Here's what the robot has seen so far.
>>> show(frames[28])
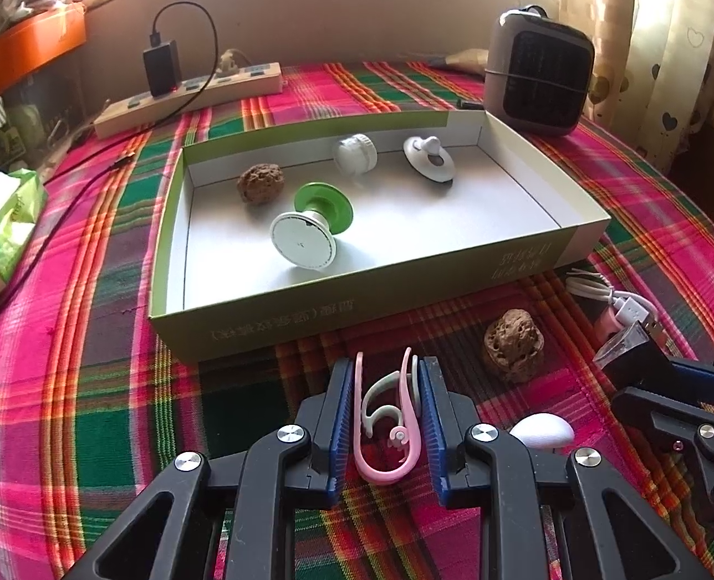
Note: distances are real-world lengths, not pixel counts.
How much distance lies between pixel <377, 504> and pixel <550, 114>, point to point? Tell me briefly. They're about 37 centimeters apart.
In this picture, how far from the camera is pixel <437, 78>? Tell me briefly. Roughly 43 centimeters.
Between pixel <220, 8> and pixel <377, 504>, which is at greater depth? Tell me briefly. Pixel <220, 8>, by depth.
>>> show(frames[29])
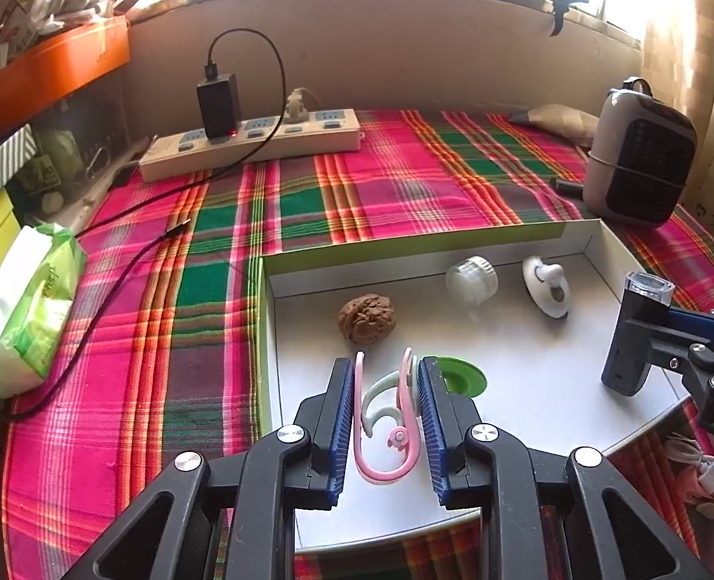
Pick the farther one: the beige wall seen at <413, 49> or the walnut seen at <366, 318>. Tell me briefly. That's the beige wall.
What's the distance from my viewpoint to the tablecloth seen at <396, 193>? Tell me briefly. It's roughly 28 centimeters from the lens.
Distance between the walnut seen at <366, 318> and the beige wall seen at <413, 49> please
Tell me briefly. The distance is about 44 centimeters.
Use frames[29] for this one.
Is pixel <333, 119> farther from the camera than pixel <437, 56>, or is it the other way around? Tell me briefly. Farther: pixel <437, 56>
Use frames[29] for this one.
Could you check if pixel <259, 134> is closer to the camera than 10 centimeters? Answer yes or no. no
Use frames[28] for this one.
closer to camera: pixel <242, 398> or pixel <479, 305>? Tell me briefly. Pixel <242, 398>, I think.
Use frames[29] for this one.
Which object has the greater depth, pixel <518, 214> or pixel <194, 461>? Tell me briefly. Pixel <518, 214>.
